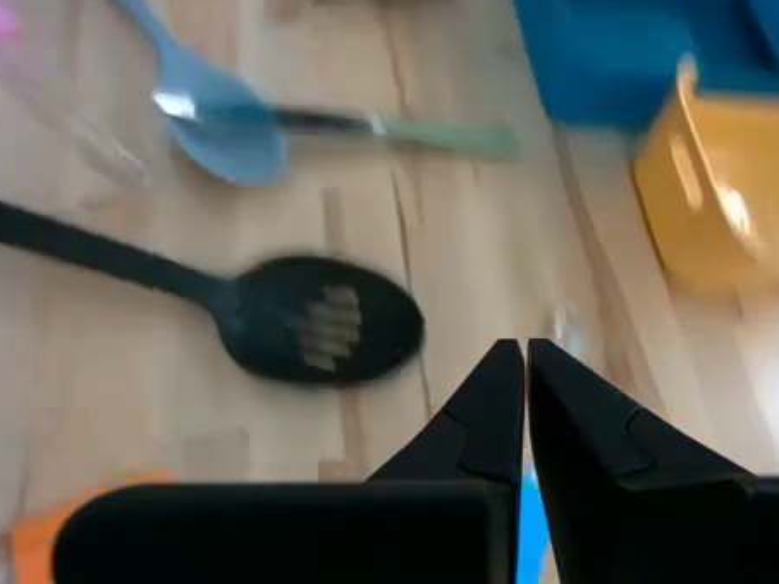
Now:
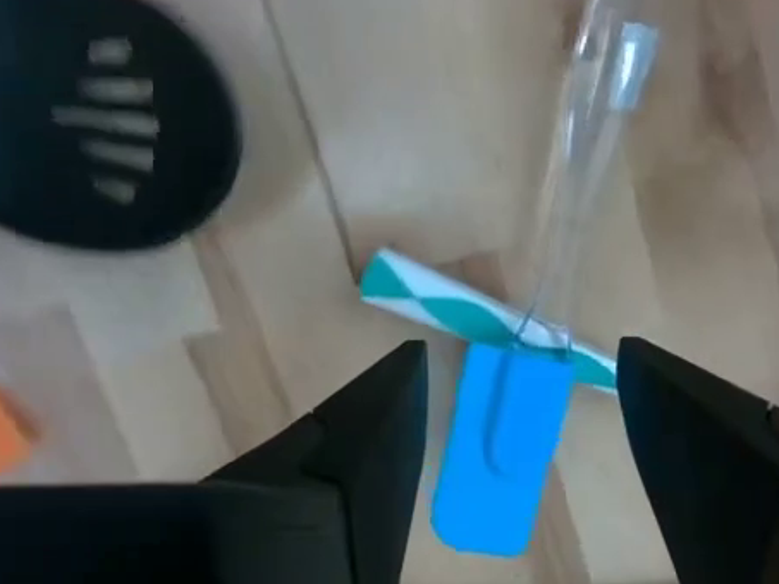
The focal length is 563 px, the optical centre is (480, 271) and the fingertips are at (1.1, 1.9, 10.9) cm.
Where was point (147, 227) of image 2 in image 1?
[326, 378]
